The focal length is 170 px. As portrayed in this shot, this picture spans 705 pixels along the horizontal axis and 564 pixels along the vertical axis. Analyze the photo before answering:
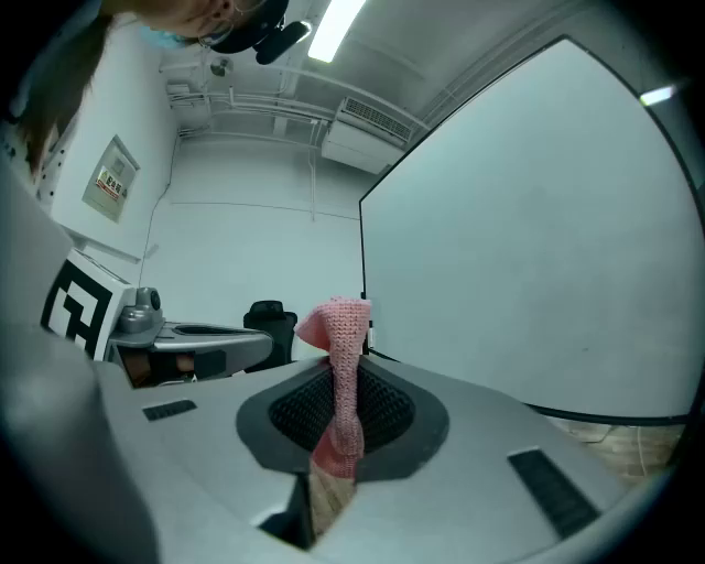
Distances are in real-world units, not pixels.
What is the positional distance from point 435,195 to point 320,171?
2036 millimetres

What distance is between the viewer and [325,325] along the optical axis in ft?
0.308

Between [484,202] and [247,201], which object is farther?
[247,201]

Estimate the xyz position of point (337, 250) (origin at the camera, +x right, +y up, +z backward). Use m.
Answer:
(-0.140, 0.315, -1.958)

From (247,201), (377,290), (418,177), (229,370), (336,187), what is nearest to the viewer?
(229,370)

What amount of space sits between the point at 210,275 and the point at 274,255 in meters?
0.679

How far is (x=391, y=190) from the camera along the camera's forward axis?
2.342 ft

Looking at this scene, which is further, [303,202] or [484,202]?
[303,202]

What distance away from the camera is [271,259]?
162.2cm

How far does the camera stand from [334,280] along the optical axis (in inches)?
74.29

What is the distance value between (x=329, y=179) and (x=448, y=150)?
1.967 metres

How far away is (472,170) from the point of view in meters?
0.370

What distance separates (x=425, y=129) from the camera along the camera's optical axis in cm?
182.7

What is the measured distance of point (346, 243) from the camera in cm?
202.0

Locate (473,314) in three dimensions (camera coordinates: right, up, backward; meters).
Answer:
(0.343, -0.104, -0.392)

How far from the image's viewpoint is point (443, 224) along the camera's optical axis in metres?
0.481

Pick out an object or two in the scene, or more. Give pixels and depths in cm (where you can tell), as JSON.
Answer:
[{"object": "folded strip", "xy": [344, 365], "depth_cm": 8.2}, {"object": "whiteboard", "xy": [529, 243]}]

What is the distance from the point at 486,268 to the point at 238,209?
2.056 metres
